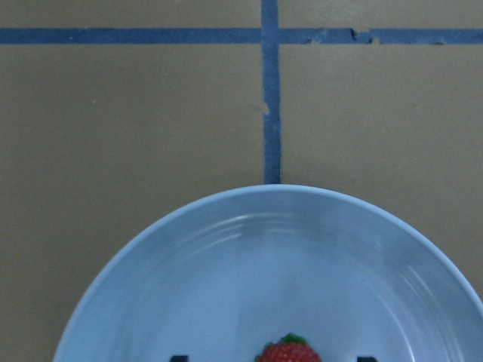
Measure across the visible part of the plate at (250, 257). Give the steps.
Physical span ≈ 15.9 cm
Edges: (99, 273), (461, 273)
Apparent span = 461 - 99 = 362 px
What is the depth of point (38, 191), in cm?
18.4
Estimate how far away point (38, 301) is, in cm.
17.5
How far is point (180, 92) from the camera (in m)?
0.194
